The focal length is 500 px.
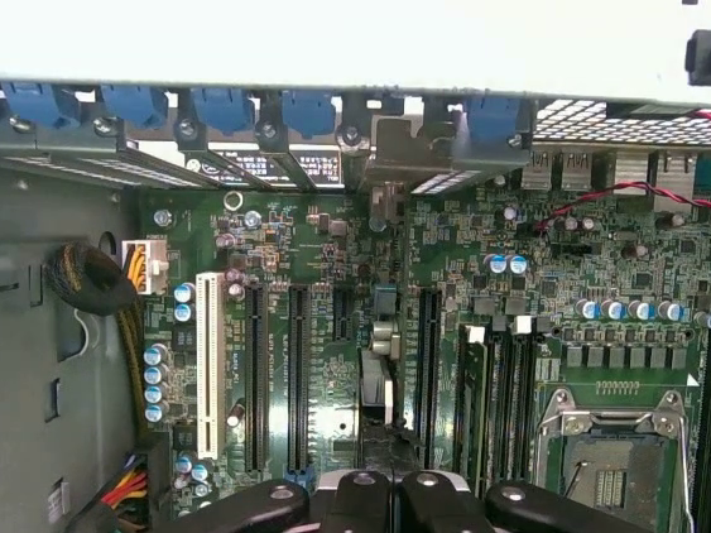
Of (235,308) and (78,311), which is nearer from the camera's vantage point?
(78,311)

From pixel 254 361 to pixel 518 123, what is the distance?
165 millimetres

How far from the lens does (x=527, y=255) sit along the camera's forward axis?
23.5cm

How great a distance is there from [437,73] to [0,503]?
176mm

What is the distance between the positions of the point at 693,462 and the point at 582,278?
0.112 m

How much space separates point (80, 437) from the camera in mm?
195

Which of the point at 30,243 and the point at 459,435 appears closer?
the point at 30,243

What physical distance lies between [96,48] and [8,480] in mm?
143

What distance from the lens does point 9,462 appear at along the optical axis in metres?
0.155

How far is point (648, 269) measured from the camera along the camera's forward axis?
23.6 centimetres

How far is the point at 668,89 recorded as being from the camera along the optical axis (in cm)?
8.4

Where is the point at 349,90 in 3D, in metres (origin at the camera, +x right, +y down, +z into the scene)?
(-0.001, -0.029, 0.084)

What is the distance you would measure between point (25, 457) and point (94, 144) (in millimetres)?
112

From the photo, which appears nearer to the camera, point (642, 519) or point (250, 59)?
point (250, 59)

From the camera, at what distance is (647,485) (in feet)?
0.791

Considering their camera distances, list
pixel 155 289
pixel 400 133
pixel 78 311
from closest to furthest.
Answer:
1. pixel 400 133
2. pixel 78 311
3. pixel 155 289

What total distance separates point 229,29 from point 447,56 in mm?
36

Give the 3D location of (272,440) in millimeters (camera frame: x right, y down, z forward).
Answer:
(-40, 85, 239)

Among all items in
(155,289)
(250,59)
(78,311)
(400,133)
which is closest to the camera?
(250,59)

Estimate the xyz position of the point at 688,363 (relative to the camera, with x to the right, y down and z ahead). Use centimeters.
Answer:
(16.5, 4.8, 24.0)

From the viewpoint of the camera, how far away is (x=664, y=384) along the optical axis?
240mm

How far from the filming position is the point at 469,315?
0.776ft

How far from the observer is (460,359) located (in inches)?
9.28
